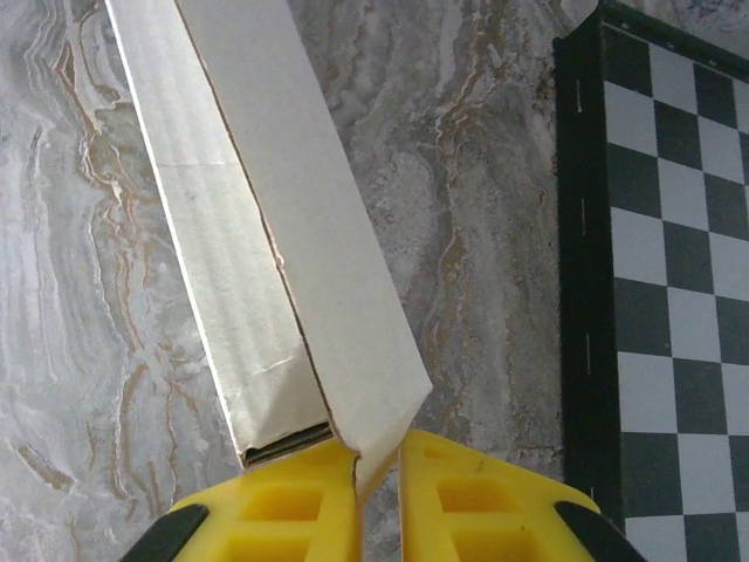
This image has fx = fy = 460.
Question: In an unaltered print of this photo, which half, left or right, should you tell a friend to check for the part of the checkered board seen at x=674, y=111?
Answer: right

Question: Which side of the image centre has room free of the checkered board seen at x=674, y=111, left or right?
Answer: left

